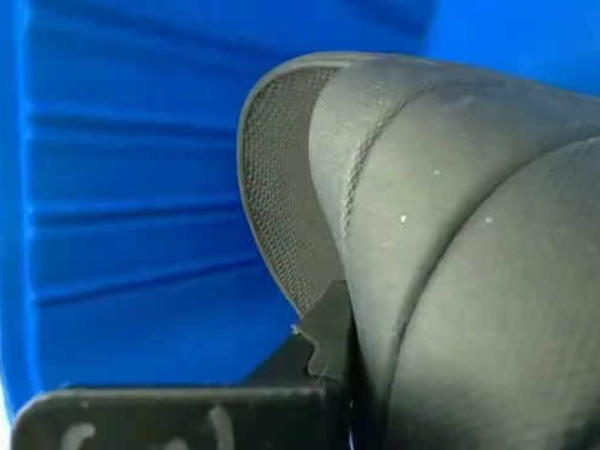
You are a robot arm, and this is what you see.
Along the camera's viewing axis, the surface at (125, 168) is 15.5 cm out.
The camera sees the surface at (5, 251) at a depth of 14.4 cm.
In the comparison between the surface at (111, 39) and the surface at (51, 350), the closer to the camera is the surface at (111, 39).
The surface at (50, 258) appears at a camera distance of 15.2 cm.
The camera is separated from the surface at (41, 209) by 14.3 cm.
